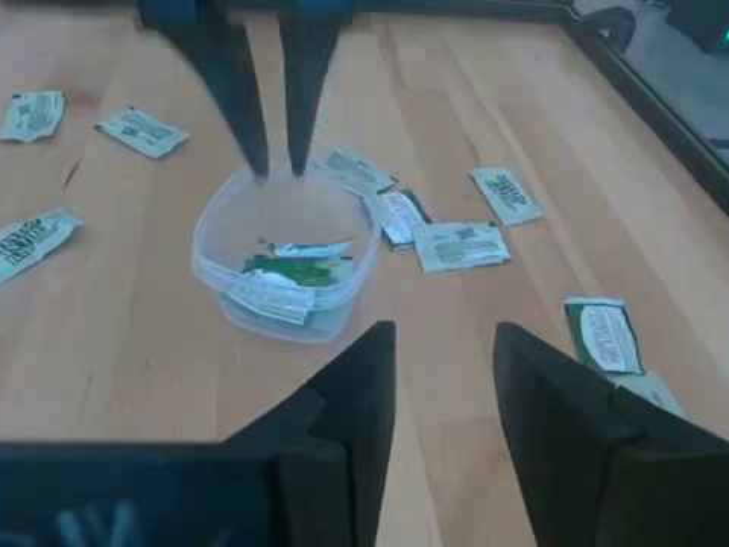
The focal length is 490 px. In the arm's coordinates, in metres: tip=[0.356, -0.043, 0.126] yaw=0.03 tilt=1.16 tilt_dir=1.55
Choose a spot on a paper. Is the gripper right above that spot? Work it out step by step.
Paper: pixel (34, 114)
Where the gripper would land: (385, 543)
Offset right in the image ≈ -0.267 m
Offset up in the image ≈ 0.265 m
Image right, in the arm's axes = (cos(yaw), sin(yaw)) = (cos(0.03), sin(0.03)) = (1.000, 0.030)
Image up, in the arm's axes = (-sin(yaw), cos(yaw)) = (-0.030, 1.000)
Move = offset right × image right + offset up × image up = -0.267 × (1.000, 0.030) + 0.265 × (-0.030, 1.000) = (-0.275, 0.257) m
Goal = tip + move = (0.356, -0.043) + (-0.275, 0.257) = (0.081, 0.214) m
Distance to move = √((-0.275)² + 0.257²) = 0.376 m
Lined up (within 0.02 m)? 0.376 ≥ 0.02, so no
